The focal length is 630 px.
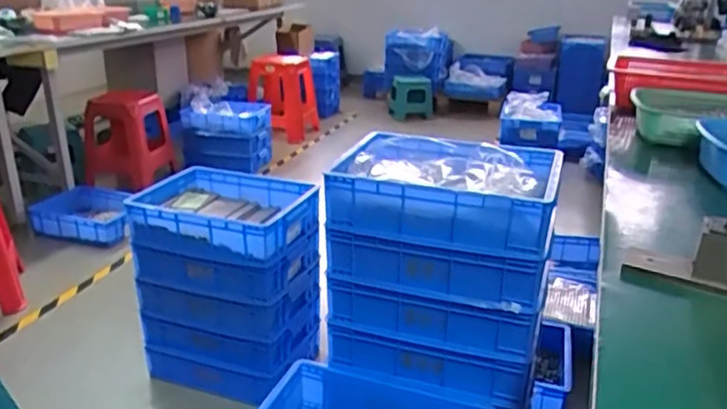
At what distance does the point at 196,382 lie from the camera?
162.5 centimetres

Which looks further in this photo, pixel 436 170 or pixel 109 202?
pixel 109 202

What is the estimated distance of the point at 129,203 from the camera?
1.479m

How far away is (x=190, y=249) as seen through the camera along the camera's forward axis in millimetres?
1506

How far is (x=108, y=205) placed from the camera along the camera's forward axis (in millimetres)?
2559

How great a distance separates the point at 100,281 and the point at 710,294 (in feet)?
6.574

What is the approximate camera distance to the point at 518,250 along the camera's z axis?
1.052 metres

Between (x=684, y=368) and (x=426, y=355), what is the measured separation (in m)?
0.649

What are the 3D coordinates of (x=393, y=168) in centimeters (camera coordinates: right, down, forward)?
(5.9, -7.2, 125.8)

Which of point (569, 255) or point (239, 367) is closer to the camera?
point (239, 367)

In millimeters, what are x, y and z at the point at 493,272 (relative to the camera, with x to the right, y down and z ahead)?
(222, 117, 1084)

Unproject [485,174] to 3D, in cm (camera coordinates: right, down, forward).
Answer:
(22.6, -5.5, 117.2)

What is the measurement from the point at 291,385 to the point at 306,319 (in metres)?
0.477

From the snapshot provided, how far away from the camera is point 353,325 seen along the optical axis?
4.030 feet

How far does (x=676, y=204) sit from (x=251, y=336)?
98.6cm

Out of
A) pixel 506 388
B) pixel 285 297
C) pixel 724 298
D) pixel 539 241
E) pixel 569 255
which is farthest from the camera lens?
pixel 569 255

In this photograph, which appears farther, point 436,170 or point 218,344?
point 218,344

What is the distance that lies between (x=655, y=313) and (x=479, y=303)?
0.458 metres

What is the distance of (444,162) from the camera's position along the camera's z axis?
50.30 inches

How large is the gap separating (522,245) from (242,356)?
817mm

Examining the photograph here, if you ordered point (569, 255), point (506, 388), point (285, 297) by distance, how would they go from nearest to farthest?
point (506, 388) < point (285, 297) < point (569, 255)

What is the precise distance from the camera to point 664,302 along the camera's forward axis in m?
0.687

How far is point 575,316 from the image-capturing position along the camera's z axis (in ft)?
5.904
